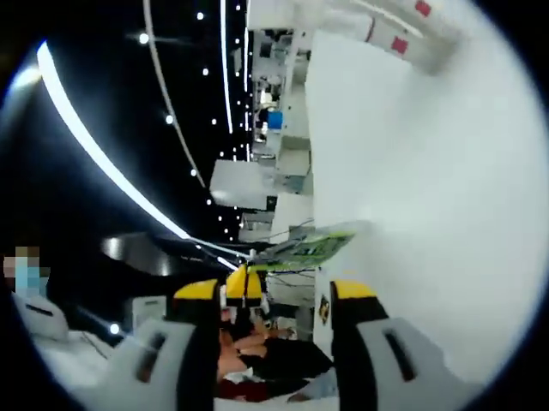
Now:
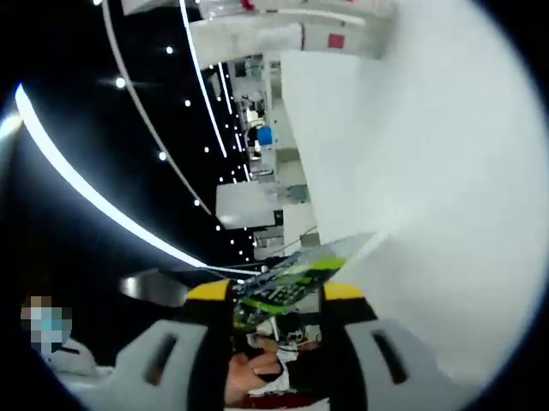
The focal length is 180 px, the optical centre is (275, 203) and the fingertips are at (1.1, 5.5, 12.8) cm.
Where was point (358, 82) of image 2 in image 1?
[401, 90]
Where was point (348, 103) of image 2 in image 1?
[384, 105]
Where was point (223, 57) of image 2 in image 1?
[278, 24]
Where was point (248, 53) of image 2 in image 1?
[290, 31]
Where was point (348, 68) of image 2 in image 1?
[393, 73]
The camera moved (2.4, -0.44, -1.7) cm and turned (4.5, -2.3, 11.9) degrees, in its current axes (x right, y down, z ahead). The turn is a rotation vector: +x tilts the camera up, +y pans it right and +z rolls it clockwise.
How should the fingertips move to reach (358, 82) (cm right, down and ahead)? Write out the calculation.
Match in image 1: (401, 90)
Lens distortion: too large to triangulate
Depth by eye ≈ 16.3 cm
Right of the camera ≈ 10.0 cm
Down from the camera ≈ -14.6 cm
From the fingertips = (right, down, depth) - fingertips = (10.0, -14.6, 16.3) - (1.1, 5.5, 12.8) = (8.9, -20.1, 3.5) cm
Would closing now pinch that exact spot? no
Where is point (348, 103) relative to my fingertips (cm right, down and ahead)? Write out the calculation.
Match in image 1: (384, 105)
Lens distortion: too large to triangulate
Depth by eye ≈ 20.5 cm
Right of the camera ≈ 10.1 cm
Down from the camera ≈ -13.8 cm
From the fingertips = (right, down, depth) - fingertips = (10.1, -13.8, 20.5) - (1.1, 5.5, 12.8) = (9.0, -19.3, 7.7) cm
Would closing now pinch that exact spot? no
